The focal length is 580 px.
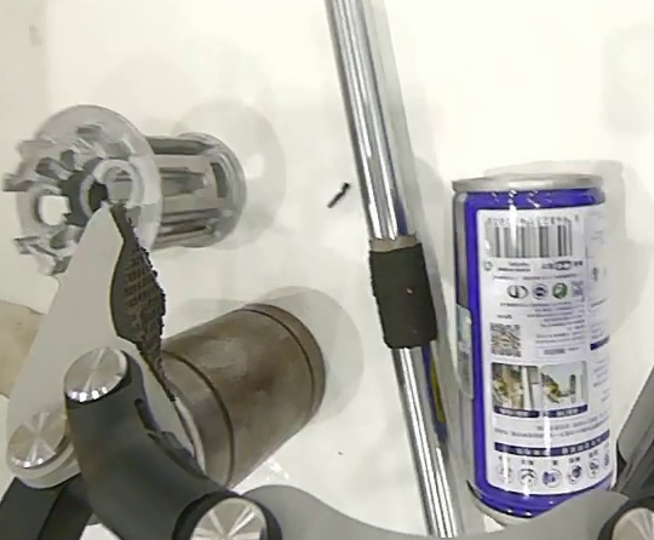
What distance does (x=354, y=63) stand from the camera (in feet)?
0.64

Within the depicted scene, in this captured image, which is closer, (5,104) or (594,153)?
(594,153)

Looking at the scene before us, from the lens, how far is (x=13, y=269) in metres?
0.29

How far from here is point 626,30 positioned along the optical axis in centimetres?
16.2

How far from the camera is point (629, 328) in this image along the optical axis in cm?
18.0

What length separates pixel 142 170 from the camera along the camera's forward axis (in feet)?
0.69

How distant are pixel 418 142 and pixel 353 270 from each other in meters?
0.05

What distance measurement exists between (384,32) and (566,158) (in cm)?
7.8

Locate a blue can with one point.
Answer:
(535, 365)

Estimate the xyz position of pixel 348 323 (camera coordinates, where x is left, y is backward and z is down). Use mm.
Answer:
(-5, -226, 21)

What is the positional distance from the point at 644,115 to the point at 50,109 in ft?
0.78

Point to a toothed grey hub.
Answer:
[107, 191]

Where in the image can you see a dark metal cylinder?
(253, 371)

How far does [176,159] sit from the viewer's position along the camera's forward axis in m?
0.23

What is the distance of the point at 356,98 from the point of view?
0.644 feet

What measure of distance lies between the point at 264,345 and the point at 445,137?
0.313ft

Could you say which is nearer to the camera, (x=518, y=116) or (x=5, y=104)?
(x=518, y=116)

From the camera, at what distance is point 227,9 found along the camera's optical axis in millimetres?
224

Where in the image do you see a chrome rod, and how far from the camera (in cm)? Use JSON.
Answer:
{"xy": [382, 133], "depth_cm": 19.7}

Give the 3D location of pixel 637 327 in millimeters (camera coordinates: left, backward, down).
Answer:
(-96, -179, 22)
